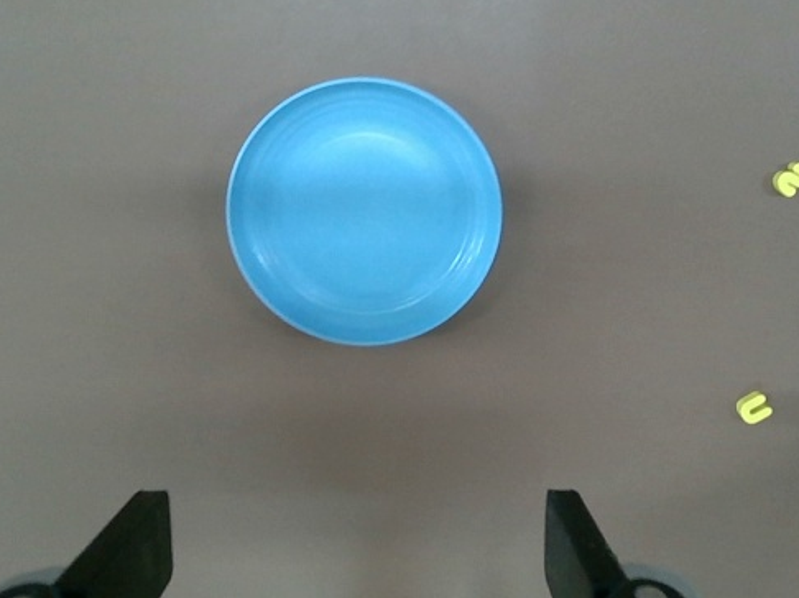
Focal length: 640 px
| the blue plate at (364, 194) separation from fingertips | 328 millimeters |
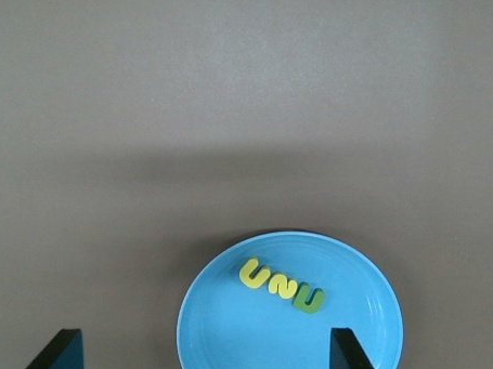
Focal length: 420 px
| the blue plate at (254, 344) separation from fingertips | 241 millimeters |
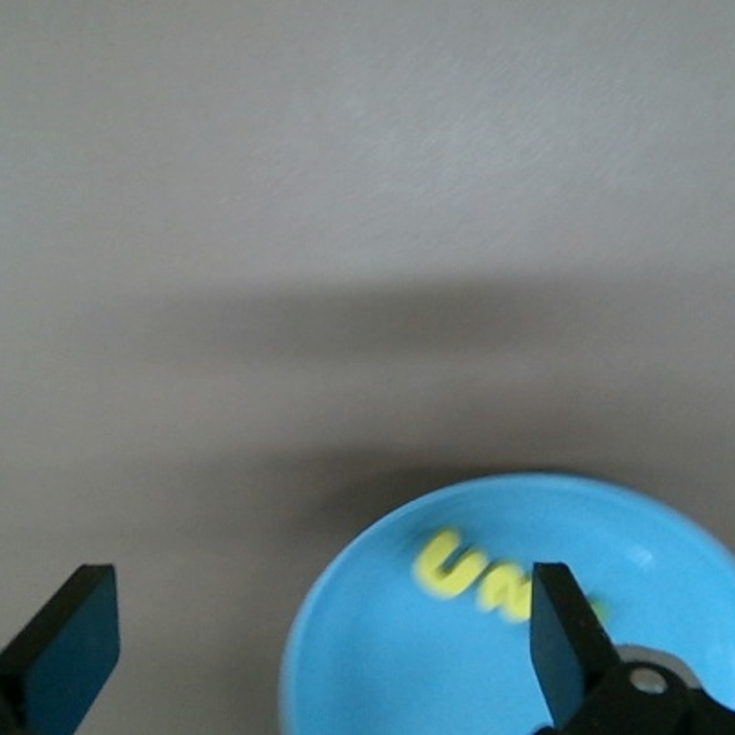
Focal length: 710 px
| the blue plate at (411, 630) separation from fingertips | 151 millimeters |
